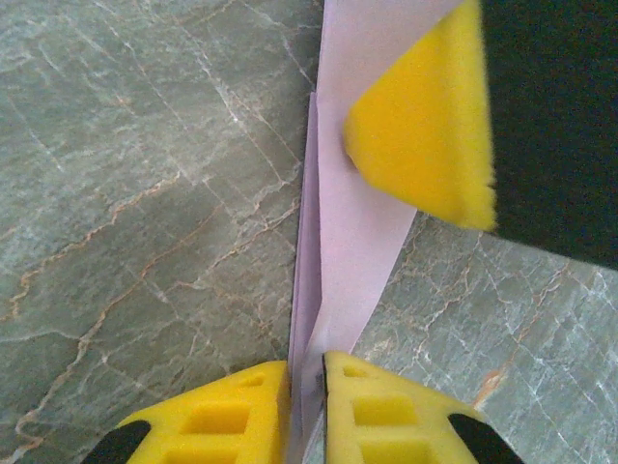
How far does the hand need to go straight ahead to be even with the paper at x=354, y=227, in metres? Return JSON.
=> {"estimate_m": 0.019}
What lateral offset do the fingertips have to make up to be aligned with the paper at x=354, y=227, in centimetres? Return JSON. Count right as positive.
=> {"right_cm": 1.1}
